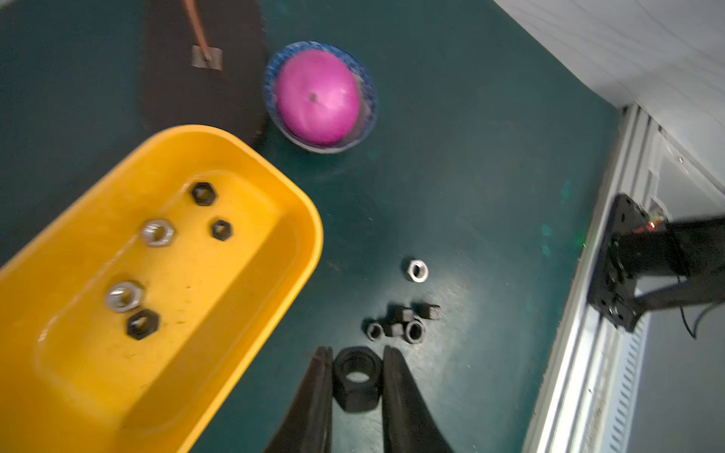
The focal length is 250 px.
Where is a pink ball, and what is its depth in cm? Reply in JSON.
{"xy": [318, 101], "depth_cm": 23.0}
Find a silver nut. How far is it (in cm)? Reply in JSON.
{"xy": [124, 296], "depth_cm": 22.5}
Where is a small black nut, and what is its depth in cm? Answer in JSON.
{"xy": [202, 191], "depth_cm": 25.6}
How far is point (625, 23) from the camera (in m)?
0.395
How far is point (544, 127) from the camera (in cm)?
41.6
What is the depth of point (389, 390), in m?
0.075
